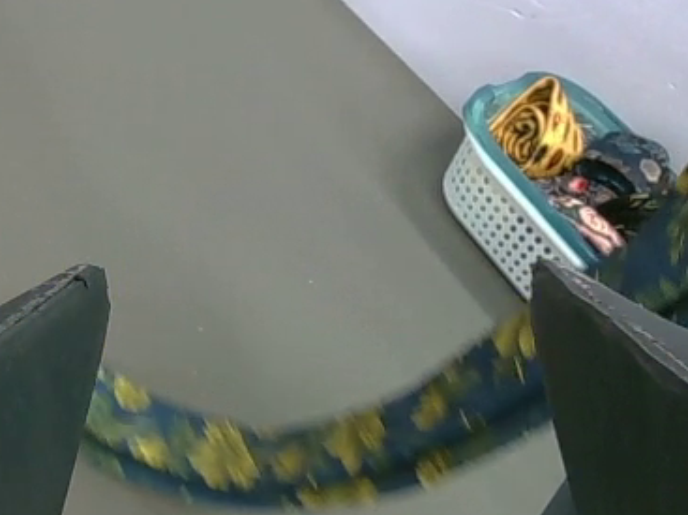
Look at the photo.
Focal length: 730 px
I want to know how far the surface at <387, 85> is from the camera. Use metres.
From where the picture was taken, the surface at <387, 85> is about 0.823 metres away.
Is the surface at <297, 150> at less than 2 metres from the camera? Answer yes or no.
yes
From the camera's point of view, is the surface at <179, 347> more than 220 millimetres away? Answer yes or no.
yes
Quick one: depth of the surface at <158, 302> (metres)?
From where the picture was taken, the surface at <158, 302> is about 0.515 metres away.
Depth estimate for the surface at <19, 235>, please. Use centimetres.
The distance from the camera to the surface at <19, 235> is 49.2 centimetres.
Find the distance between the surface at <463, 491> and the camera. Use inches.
The surface at <463, 491> appears at a camera distance of 21.6 inches.
